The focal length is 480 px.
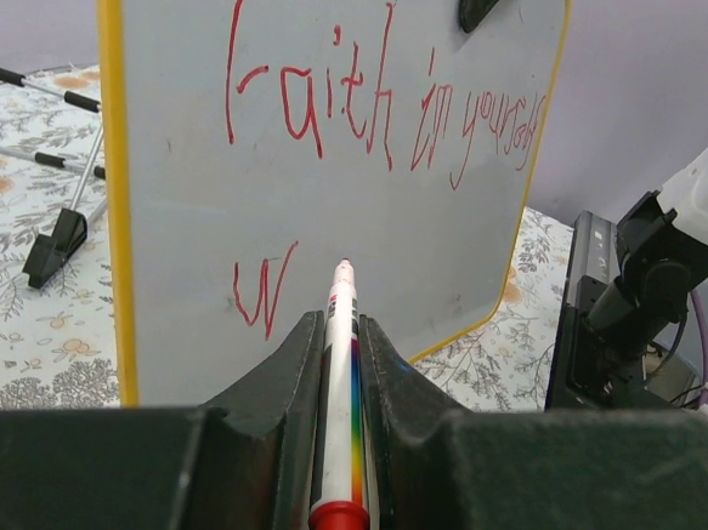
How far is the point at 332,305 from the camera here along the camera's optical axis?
0.499 ft

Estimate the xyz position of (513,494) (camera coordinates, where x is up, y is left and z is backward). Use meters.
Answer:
(-0.015, -0.010, -0.030)

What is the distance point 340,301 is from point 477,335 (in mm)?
325

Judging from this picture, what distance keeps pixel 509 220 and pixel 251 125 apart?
281 millimetres

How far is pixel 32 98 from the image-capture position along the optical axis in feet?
1.829

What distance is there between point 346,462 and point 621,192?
739 mm

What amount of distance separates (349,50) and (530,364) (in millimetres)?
334

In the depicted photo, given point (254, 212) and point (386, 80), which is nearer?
point (254, 212)

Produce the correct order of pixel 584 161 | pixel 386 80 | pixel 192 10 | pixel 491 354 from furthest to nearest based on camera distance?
1. pixel 584 161
2. pixel 491 354
3. pixel 386 80
4. pixel 192 10

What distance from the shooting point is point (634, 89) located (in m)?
0.626

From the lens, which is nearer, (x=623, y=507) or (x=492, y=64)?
(x=623, y=507)

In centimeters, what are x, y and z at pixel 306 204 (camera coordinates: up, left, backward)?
(2.9, 2.3, -22.9)

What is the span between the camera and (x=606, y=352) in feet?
1.535

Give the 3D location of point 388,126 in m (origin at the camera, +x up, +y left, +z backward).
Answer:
(0.074, -0.018, -0.255)

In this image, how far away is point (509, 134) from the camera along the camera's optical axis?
0.360 m

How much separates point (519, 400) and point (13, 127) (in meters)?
0.579

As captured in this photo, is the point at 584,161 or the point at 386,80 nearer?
the point at 386,80

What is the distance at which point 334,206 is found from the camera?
0.798ft

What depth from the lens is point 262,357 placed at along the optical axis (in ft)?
0.786

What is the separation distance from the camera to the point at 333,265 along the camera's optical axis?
258 mm

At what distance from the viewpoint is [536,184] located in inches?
29.01

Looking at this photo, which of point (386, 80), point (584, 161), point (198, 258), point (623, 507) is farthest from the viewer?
point (584, 161)

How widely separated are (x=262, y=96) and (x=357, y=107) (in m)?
0.057
